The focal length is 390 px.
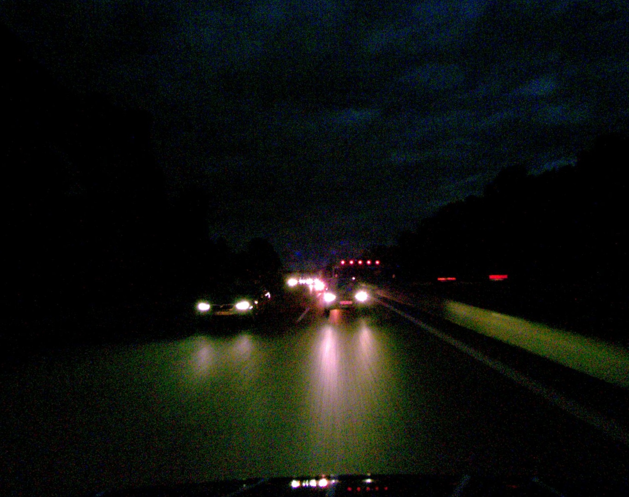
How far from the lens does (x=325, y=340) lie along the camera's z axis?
395 inches

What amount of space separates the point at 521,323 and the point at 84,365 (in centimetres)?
887

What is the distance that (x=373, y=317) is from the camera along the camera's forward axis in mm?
14781

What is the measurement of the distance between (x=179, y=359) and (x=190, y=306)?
647 inches

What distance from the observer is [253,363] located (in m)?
7.61

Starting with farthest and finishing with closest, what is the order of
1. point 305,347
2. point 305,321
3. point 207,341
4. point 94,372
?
point 305,321
point 207,341
point 305,347
point 94,372

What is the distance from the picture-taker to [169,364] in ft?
26.0

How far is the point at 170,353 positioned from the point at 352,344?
166 inches

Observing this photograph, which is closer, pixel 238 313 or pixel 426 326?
pixel 426 326

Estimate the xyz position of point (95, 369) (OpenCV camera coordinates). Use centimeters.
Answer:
(-425, 235, 768)

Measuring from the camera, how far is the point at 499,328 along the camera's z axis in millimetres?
8499

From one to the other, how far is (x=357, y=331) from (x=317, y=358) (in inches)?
147

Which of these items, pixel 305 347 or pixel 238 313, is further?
pixel 238 313

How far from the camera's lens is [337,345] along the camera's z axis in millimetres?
9236

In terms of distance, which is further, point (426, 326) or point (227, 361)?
point (426, 326)

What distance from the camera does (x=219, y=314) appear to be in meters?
13.1

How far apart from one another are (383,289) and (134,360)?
76.2ft

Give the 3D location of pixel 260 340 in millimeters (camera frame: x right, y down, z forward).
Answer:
(-1449, 2462, 10450)

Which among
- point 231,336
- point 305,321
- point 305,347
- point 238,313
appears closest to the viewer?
point 305,347

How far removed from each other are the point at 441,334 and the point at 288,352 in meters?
4.29

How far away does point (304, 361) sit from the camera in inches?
299

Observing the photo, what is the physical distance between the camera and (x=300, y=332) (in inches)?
458

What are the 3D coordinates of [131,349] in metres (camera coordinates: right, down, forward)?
(-4.57, 2.50, 9.82)
